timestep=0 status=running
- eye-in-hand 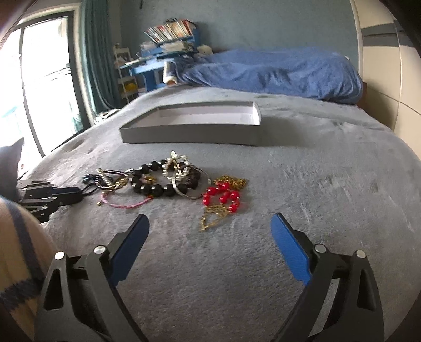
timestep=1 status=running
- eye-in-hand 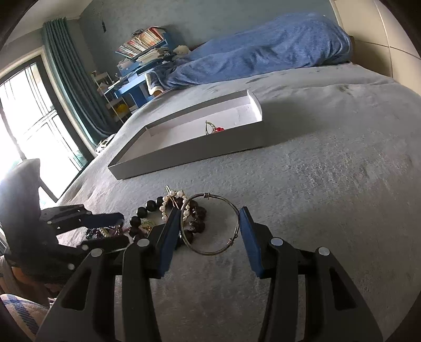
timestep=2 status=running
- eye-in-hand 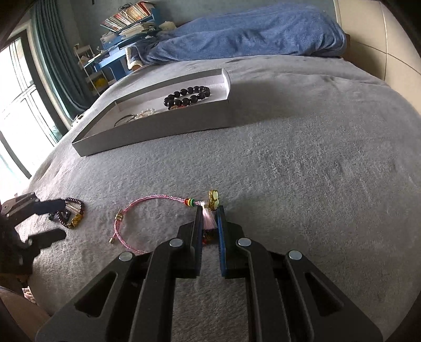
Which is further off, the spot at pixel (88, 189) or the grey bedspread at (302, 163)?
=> The farther one is the spot at pixel (88, 189).
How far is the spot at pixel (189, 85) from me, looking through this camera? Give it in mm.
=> 324 mm.
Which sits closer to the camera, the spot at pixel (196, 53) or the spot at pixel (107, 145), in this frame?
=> I'd say the spot at pixel (107, 145).
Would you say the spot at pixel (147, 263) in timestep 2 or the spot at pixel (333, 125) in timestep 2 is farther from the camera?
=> Looks like the spot at pixel (333, 125) in timestep 2.
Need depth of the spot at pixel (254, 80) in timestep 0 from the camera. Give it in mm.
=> Roughly 875 mm from the viewpoint.
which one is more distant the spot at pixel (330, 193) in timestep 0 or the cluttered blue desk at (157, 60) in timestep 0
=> Farther: the cluttered blue desk at (157, 60) in timestep 0
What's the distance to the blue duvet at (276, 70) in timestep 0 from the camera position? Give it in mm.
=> Maybe 820 mm.
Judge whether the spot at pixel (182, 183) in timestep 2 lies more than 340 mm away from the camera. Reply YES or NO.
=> NO
